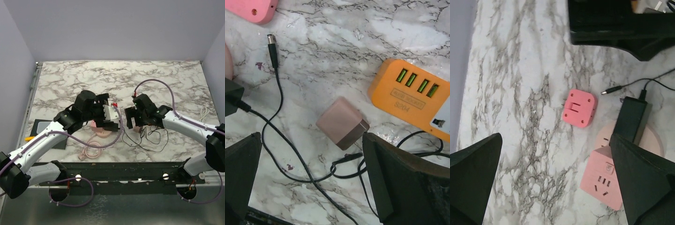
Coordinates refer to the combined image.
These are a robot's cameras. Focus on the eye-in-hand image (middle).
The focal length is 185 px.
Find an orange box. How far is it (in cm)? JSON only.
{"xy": [412, 94], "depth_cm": 16.9}
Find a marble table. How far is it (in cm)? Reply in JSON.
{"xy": [393, 28], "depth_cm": 18.4}
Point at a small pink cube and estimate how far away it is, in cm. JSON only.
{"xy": [342, 123], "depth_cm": 19.2}
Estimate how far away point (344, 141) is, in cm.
19.7
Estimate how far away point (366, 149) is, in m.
0.14
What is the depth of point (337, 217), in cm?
26.1
